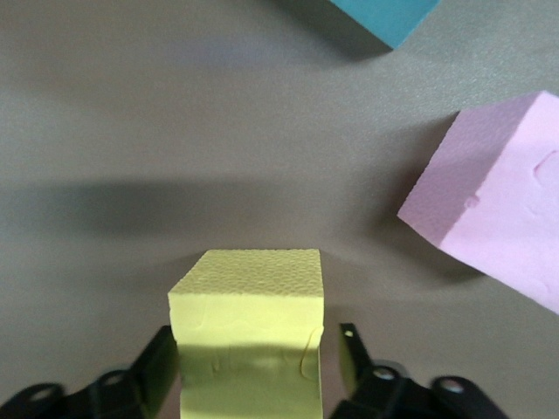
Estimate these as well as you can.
**Suppose the yellow block located at (248, 323) stays put and the loose pink block located at (498, 218) gets nudged toward it. Seen from the camera, does the loose pink block located at (498, 218) slide left or right?**
Left.

**Suppose this picture is shown in an ordinary, unmirrored preview. Does the yellow block located at (248, 323) appear on the right or left side of the loose pink block located at (498, 218)?**
Left.

